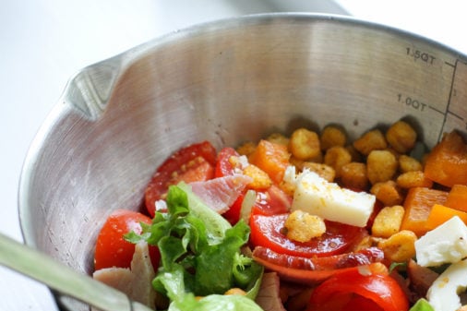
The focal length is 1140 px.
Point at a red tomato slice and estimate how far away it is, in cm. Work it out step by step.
Pixel: (313, 264)
Edges: (254, 259), (383, 258)
Span in the image = sqrt((383 - 254)^2 + (259 - 258)^2) = 129 px
Physical span ≈ 4.4 cm
Distance from the camera = focal length * physical span / span in the image = 1140 * 4.4 / 129 = 38.9 cm
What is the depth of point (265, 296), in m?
0.39
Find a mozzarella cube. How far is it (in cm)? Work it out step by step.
Pixel: (329, 199)
Edges: (284, 181), (370, 214)
Span in the image = sqrt((370 - 284)^2 + (214 - 181)^2) = 92 px
Physical span ≈ 3.3 cm
Distance from the camera = focal length * physical span / span in the image = 1140 * 3.3 / 92 = 40.9 cm
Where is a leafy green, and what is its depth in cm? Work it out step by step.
Pixel: (199, 245)
Edges: (158, 211), (251, 286)
Span in the image = sqrt((251 - 158)^2 + (286 - 211)^2) = 119 px
Physical span ≈ 4.1 cm
Distance from the camera = focal length * physical span / span in the image = 1140 * 4.1 / 119 = 39.3 cm
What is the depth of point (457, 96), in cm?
41.8
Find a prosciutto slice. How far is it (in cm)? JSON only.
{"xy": [127, 285], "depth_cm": 38.7}
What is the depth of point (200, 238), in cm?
38.6
